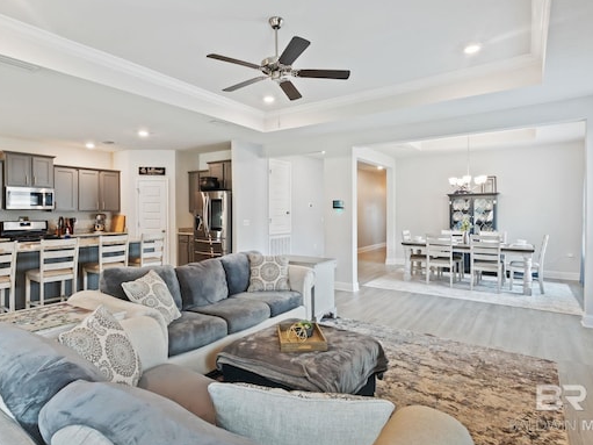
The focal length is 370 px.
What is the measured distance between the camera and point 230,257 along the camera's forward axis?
13.2ft

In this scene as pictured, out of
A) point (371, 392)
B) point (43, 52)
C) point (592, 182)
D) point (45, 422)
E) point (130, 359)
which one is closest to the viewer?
point (45, 422)

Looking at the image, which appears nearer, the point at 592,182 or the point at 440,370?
the point at 440,370

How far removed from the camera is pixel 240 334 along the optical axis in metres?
3.18

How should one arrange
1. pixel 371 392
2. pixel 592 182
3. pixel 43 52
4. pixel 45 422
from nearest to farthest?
1. pixel 45 422
2. pixel 371 392
3. pixel 43 52
4. pixel 592 182

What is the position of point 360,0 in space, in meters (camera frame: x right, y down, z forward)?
(0.49, -1.71, 2.80)

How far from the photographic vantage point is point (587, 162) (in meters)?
4.48

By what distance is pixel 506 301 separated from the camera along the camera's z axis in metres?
5.56

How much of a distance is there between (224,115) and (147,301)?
3.22m

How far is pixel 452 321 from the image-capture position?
4.63 meters

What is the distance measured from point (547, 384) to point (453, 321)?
1.63 m

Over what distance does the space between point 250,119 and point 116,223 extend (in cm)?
419

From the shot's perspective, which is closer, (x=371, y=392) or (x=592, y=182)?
(x=371, y=392)

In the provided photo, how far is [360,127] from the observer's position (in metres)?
5.80

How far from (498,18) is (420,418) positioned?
126 inches

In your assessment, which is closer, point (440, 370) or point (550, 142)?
point (440, 370)

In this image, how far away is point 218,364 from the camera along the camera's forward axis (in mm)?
2475

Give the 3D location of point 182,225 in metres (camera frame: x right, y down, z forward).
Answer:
(-2.55, 0.07, 8.08)

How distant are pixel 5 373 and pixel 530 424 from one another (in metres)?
2.89

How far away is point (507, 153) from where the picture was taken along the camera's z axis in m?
8.14

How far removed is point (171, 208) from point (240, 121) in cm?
322

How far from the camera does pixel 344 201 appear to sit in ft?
20.9

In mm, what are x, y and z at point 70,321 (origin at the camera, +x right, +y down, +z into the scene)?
(-1300, 564, 2057)
